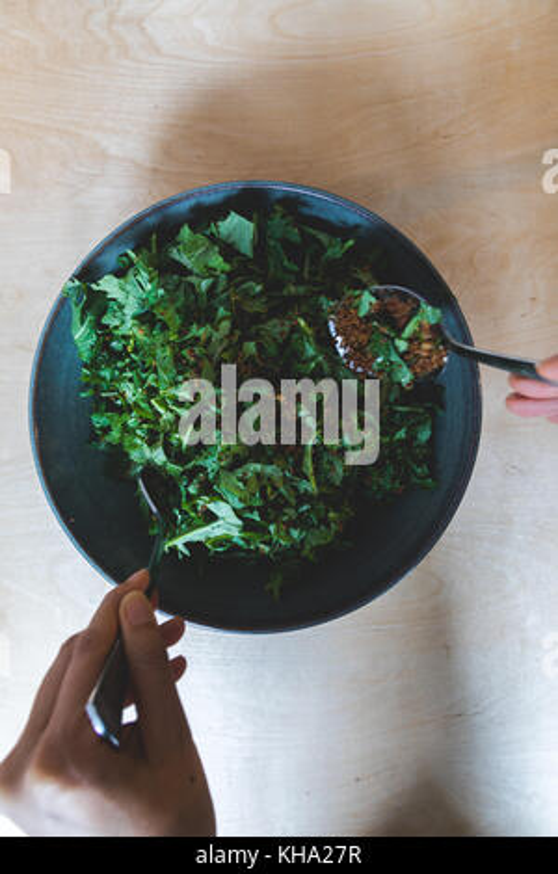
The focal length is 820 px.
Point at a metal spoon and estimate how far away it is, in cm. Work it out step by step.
Position in the image: (116, 659)
Edge pixels: (103, 737), (155, 475)
Span in the image = √((155 - 103)² + (737 - 475)²) = 267 px
True span ≈ 15.5 cm
Distance from the camera = focal length × true span / span in the image = 820 × 15.5 / 267 = 47.6 cm
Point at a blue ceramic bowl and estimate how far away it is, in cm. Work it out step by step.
Position in the image: (235, 581)
Edge pixels: (34, 454), (480, 417)
Span in the image = √((480 - 34)² + (454 - 417)²) = 448 px
True span ≈ 32.9 cm
Distance from the camera = focal length × true span / span in the image = 820 × 32.9 / 448 = 60.2 cm
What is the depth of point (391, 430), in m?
0.602
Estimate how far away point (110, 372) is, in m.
0.603
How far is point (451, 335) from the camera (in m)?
0.583
